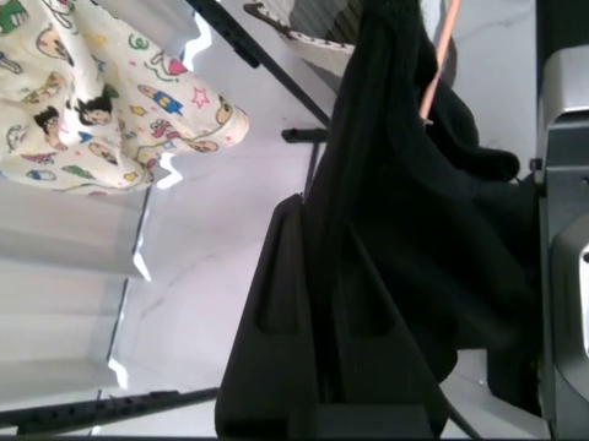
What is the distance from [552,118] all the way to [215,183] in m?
1.208

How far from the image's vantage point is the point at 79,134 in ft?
1.598

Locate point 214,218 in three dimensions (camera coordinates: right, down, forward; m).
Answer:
(-0.281, -0.007, 1.376)

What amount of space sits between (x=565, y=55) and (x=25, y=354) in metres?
1.388

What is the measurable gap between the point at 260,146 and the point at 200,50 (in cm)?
55.9

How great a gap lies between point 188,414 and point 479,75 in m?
1.264

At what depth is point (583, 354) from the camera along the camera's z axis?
27.0 centimetres

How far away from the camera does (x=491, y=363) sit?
696mm

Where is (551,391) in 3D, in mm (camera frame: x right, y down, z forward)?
(179, 119, 287)

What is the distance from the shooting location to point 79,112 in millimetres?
458

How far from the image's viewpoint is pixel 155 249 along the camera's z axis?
1.441 m

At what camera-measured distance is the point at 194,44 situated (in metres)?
1.543

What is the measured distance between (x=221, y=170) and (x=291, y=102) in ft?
1.116

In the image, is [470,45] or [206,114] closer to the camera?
[206,114]

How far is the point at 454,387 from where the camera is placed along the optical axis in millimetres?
736

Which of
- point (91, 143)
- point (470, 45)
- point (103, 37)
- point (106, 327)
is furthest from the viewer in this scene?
point (106, 327)

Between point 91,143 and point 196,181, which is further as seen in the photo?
point 196,181

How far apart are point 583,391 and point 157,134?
0.556 meters

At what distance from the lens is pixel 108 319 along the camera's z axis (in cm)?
138.1

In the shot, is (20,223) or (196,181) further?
(196,181)

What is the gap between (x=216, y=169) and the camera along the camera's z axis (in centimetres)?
142.5

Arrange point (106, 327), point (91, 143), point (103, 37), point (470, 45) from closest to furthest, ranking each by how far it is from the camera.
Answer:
point (103, 37) < point (91, 143) < point (470, 45) < point (106, 327)

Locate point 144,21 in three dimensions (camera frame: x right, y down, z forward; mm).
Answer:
(-507, -673, 1313)
